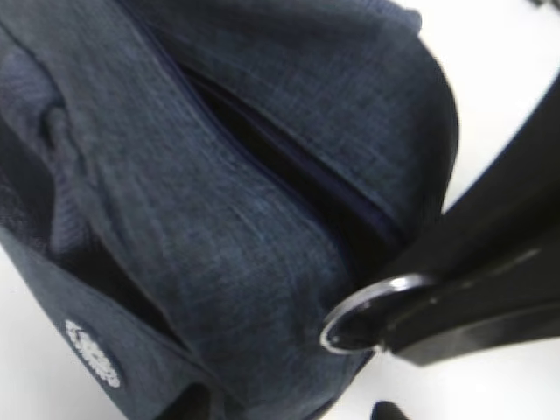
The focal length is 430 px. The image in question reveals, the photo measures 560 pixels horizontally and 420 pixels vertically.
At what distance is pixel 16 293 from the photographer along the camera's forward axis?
273 mm

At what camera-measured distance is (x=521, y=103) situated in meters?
0.348

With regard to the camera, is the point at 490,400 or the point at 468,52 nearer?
the point at 490,400

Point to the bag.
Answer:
(220, 201)

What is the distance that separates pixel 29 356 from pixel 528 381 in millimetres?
279

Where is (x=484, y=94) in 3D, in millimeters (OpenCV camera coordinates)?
(168, -84, 356)

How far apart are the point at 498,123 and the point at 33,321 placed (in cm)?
35.3

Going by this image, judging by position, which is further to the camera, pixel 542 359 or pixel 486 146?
pixel 486 146

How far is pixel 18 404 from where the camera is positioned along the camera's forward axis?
237mm

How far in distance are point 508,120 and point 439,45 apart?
9.9 centimetres

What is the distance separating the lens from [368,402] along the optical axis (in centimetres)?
23.1

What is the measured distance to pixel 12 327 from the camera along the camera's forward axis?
0.856ft

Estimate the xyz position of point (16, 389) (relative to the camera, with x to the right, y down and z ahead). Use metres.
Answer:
(-0.147, 0.108, 0.242)

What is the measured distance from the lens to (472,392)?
23.1 centimetres

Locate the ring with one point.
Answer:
[363,310]

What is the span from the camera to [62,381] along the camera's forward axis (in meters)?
0.243

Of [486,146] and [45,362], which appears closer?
[45,362]

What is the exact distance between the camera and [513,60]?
0.376 m
